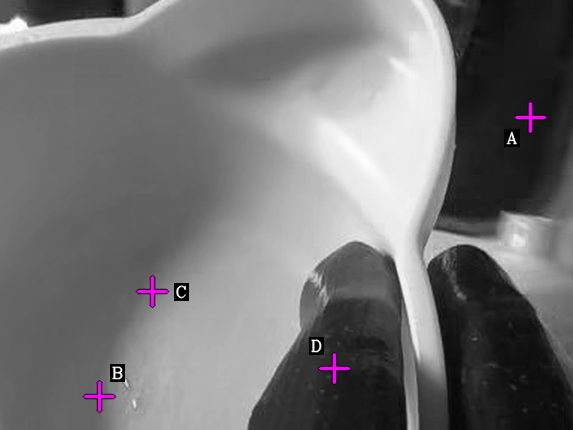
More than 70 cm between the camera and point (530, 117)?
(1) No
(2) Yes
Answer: (1)
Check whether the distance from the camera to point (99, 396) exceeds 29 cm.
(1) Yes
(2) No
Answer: (2)
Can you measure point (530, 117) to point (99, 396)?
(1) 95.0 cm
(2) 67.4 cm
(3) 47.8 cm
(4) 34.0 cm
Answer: (4)
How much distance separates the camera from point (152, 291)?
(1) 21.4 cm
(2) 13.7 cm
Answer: (2)
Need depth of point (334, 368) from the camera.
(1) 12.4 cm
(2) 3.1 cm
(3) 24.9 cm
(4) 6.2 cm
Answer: (4)
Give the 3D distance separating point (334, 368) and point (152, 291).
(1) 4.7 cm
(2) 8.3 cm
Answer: (2)
